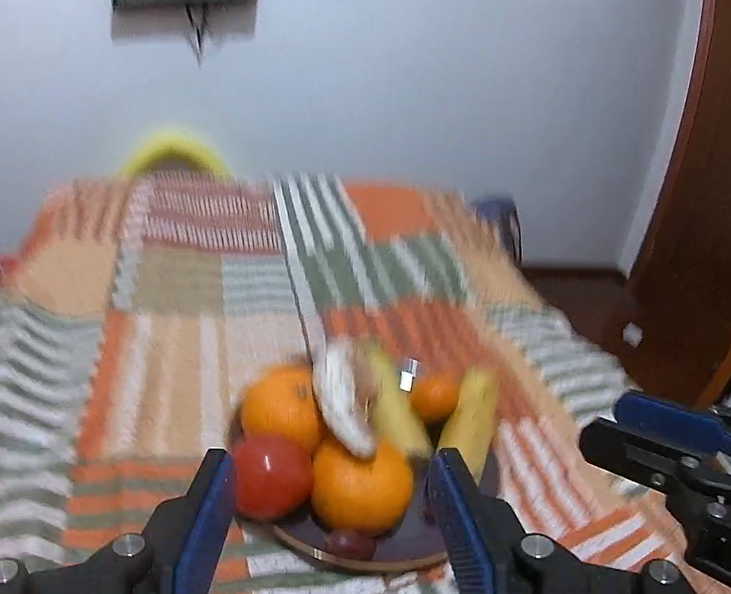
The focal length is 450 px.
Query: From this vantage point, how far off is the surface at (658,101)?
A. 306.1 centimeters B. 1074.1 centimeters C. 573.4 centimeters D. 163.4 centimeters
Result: D
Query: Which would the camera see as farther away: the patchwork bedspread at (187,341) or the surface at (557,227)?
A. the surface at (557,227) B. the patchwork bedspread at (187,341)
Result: A
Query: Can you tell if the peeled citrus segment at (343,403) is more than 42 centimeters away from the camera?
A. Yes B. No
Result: B
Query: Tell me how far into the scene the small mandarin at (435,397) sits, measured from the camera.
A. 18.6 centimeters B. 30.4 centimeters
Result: B
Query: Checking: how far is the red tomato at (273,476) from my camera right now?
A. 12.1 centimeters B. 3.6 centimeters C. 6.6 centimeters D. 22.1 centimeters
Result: D
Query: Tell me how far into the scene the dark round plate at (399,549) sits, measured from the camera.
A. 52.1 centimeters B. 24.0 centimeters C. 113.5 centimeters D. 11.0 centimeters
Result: B
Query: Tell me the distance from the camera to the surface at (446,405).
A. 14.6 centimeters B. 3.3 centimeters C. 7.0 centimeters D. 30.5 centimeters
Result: D
